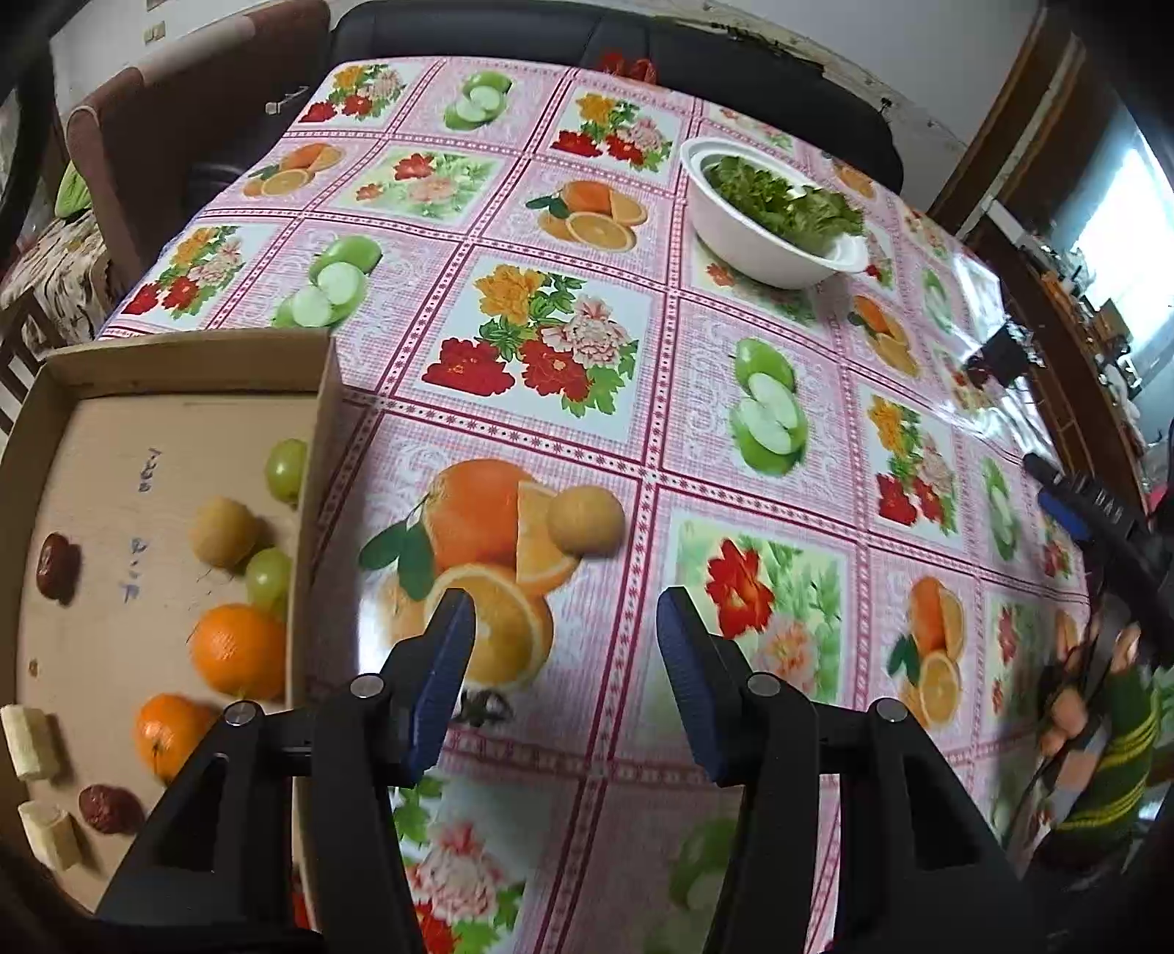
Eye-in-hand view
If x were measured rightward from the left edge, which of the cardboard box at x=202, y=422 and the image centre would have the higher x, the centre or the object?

the centre

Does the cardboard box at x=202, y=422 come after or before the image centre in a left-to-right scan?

before

